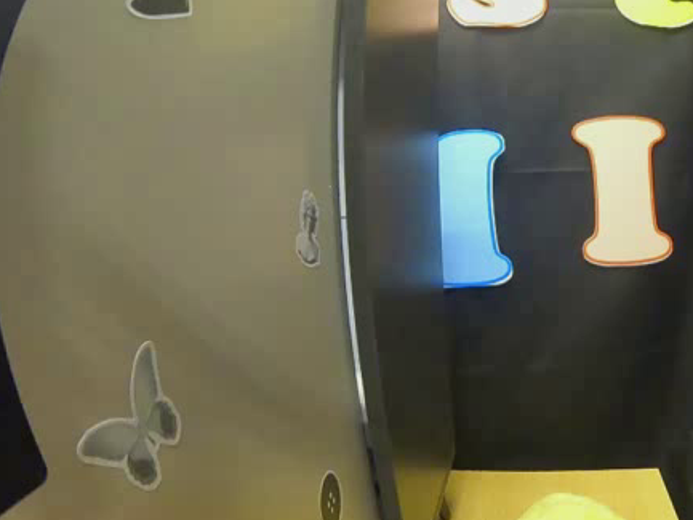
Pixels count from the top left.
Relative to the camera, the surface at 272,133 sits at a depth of 284 millimeters.
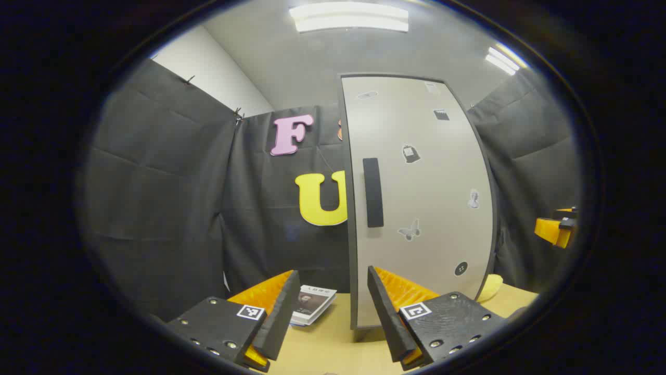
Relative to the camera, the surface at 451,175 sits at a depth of 318 millimeters.
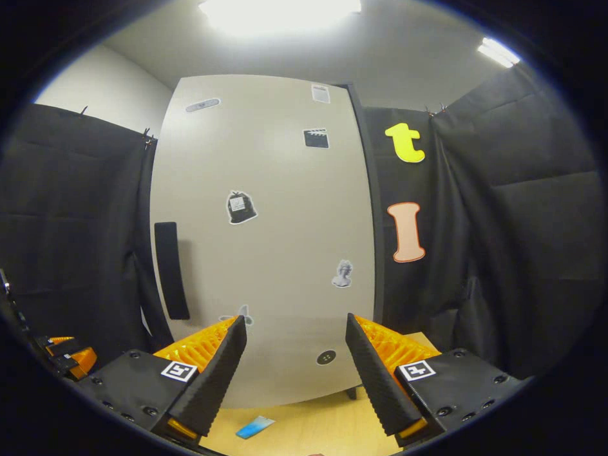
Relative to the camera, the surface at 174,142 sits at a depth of 250 millimeters.
